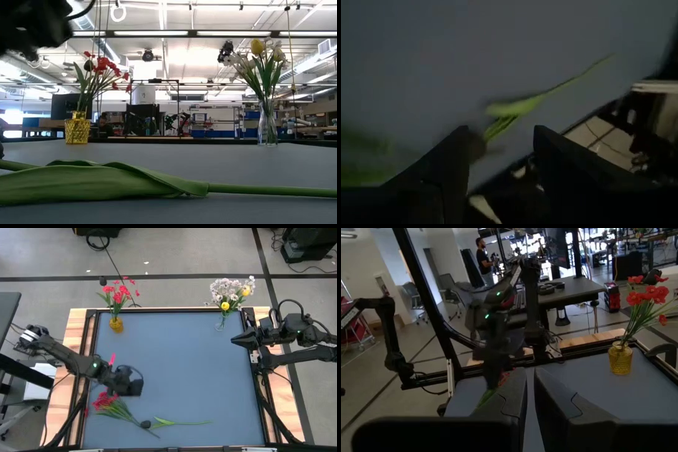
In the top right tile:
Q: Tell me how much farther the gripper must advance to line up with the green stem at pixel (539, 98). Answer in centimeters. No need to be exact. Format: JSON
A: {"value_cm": 21}
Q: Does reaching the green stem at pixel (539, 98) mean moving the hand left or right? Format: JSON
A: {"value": "right"}
